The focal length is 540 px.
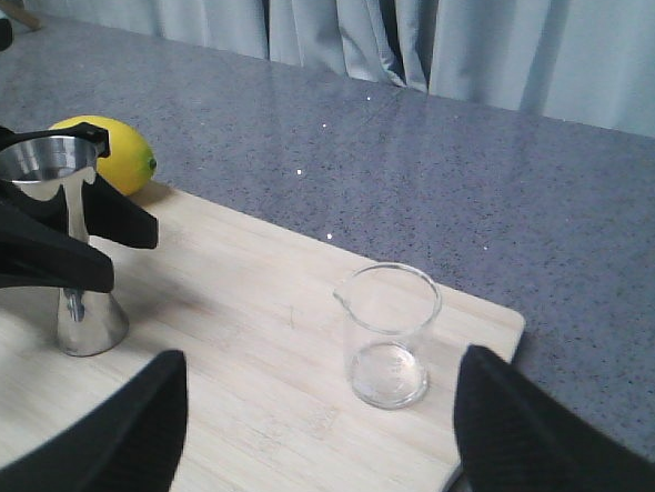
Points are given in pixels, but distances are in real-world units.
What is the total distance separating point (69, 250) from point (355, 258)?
18.6cm

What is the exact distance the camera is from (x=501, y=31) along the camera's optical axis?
23.14 inches

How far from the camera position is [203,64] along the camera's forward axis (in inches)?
28.39

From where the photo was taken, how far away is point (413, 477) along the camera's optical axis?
10.08 inches

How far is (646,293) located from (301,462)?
0.874 feet

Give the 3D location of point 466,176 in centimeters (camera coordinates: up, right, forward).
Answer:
(6.4, 12.8, 50.0)

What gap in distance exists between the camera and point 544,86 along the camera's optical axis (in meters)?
0.602

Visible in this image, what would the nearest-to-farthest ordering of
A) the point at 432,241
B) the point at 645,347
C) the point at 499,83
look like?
the point at 645,347 < the point at 432,241 < the point at 499,83

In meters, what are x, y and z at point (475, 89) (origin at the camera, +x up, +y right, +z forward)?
(0.181, 0.171, 0.626)

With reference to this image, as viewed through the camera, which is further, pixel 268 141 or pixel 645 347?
pixel 268 141

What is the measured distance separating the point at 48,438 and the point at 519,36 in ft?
1.841

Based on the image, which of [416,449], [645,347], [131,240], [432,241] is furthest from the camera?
[432,241]

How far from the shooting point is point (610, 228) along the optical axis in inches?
17.13

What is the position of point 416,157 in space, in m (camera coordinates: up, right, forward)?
(0.086, 0.087, 0.527)

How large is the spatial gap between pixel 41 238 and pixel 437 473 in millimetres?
216

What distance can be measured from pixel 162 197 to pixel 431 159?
252 millimetres

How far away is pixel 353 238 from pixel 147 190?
174 mm

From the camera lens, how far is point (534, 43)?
0.579 metres

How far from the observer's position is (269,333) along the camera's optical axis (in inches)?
12.87

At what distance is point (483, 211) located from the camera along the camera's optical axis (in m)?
0.455

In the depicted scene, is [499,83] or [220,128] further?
[499,83]

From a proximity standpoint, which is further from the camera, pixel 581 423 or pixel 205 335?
pixel 205 335

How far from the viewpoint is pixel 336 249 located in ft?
1.273
